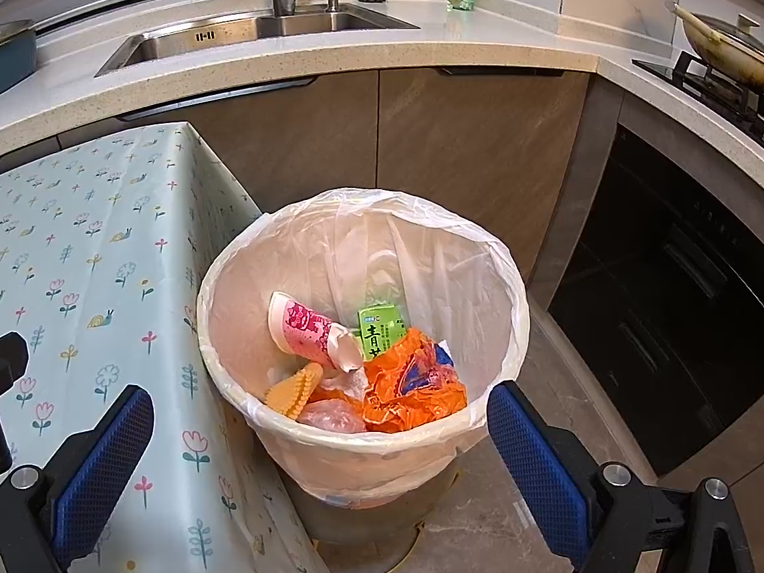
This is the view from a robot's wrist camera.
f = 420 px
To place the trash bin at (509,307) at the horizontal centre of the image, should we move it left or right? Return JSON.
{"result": "left"}
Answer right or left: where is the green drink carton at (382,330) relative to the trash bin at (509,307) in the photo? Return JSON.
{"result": "left"}
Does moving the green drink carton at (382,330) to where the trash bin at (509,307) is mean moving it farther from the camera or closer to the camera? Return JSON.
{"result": "closer"}
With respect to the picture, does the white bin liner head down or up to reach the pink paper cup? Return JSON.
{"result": "down"}
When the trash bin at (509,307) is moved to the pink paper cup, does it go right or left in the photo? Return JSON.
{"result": "left"}
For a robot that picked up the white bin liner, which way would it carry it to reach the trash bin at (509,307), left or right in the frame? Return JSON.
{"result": "right"}
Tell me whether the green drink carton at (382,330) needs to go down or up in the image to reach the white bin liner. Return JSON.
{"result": "up"}
